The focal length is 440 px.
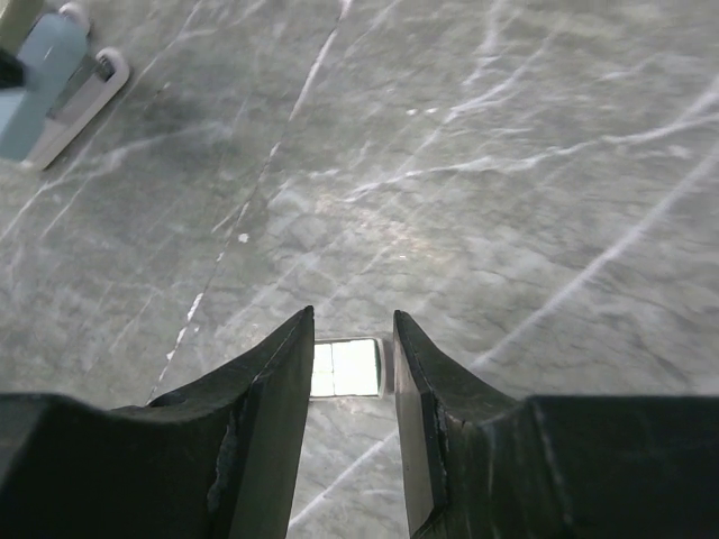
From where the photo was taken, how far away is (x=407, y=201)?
0.785ft

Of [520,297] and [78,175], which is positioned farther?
[78,175]

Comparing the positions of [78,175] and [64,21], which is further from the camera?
[78,175]

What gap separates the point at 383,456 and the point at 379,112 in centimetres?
18.6

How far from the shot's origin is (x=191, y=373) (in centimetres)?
26.1

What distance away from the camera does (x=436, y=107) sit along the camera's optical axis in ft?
0.80

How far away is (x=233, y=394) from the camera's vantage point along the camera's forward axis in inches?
3.11

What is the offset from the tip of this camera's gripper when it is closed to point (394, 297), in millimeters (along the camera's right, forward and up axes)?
(20, 84, 3)

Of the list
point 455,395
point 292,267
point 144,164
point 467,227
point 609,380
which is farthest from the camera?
point 144,164

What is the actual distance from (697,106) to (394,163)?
146 millimetres

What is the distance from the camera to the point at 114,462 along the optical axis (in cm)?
4.3

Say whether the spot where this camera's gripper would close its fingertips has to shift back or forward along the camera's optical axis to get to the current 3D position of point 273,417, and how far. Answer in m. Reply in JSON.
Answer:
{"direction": "back", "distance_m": 0.056}

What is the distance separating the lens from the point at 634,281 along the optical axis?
203 mm

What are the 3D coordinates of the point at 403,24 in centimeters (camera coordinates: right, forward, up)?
(2.1, 25.5, 14.1)

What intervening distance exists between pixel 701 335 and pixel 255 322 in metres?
0.22

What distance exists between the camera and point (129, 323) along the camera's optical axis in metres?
0.28

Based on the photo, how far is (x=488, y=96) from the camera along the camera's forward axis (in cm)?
23.5

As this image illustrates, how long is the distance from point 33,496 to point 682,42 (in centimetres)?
28.1

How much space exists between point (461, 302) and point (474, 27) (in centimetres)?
15.2

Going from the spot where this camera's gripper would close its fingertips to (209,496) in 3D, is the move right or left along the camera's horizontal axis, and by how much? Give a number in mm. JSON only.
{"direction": "left", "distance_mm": 17}

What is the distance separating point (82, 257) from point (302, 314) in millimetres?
236

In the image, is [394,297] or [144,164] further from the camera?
[144,164]

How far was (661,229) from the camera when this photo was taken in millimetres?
203

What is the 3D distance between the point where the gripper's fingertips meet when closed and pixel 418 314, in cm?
8.6

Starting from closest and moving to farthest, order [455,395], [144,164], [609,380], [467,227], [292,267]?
[455,395] → [609,380] → [467,227] → [292,267] → [144,164]

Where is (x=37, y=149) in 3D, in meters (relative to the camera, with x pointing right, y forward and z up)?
(-0.244, 0.324, 0.087)

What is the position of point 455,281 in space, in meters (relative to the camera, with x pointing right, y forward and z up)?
(0.045, 0.226, -0.007)
